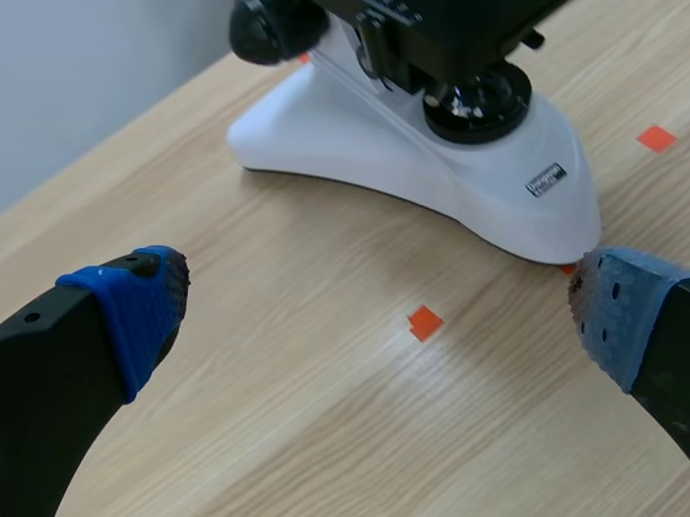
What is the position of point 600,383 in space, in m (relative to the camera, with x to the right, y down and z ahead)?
(0.146, 0.071, 0.272)

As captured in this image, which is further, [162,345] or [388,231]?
[388,231]

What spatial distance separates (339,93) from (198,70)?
122.1 centimetres

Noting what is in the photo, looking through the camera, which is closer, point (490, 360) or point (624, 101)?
point (490, 360)

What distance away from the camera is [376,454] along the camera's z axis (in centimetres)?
28.4

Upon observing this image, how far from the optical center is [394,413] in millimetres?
293

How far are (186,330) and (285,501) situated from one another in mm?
148

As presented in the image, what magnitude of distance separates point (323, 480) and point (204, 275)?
0.610 ft

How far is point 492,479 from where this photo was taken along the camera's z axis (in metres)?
0.262

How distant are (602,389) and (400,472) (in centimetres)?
12.4

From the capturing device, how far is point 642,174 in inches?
13.10

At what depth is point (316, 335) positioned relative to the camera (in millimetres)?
334

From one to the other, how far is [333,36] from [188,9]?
1252mm

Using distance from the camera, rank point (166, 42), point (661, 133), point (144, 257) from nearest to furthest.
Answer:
point (144, 257) → point (661, 133) → point (166, 42)

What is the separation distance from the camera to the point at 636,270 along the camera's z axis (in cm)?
8.9

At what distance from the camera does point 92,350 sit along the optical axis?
84mm

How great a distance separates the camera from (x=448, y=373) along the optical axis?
0.976 ft

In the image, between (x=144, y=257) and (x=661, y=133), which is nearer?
(x=144, y=257)

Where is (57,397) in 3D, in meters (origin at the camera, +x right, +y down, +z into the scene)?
(-0.046, 0.022, 0.076)

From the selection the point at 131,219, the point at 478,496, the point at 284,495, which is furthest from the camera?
the point at 131,219

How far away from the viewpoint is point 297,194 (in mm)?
404

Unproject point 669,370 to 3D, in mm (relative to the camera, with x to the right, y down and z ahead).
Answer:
(58, 20, 85)
